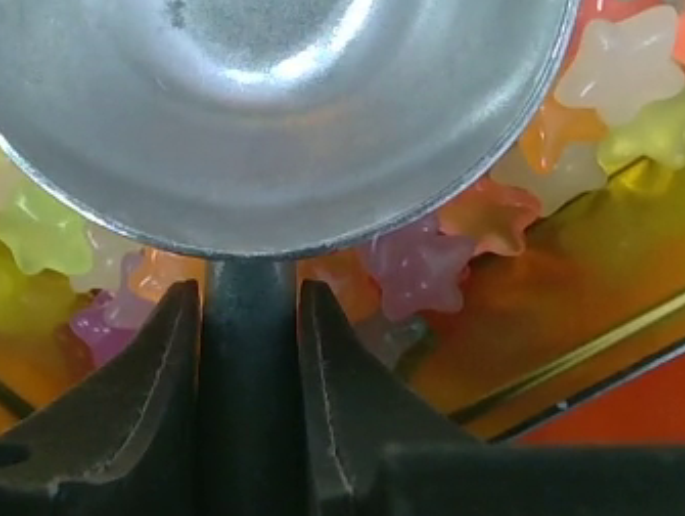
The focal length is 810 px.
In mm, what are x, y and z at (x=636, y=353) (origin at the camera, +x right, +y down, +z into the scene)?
(44, 14, 124)

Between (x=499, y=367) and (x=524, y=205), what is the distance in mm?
30

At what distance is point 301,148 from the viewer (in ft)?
0.394

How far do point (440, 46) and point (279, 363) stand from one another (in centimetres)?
5.2

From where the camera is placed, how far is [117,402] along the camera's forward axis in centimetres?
9.0

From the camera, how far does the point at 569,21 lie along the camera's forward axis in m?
0.103

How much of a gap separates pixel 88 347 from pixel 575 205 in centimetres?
9.9

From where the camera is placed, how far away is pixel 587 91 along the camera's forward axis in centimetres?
13.7

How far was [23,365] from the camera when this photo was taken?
0.477 ft

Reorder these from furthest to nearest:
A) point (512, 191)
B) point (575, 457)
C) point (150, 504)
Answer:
point (512, 191) → point (150, 504) → point (575, 457)

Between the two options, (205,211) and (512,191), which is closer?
(205,211)

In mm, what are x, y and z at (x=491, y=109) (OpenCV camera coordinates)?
(20, -20, 110)

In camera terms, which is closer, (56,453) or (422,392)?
(56,453)

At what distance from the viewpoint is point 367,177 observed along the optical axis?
116mm

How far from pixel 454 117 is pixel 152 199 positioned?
0.044 m

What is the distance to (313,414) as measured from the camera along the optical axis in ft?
0.289

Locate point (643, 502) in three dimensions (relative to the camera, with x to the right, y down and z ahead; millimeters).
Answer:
(12, 10, 34)

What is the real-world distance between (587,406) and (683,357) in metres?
0.023

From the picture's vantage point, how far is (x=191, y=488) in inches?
4.01

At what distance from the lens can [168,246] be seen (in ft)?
0.357

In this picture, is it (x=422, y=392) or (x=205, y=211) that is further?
(x=422, y=392)

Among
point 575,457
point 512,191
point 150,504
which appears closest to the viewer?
point 575,457
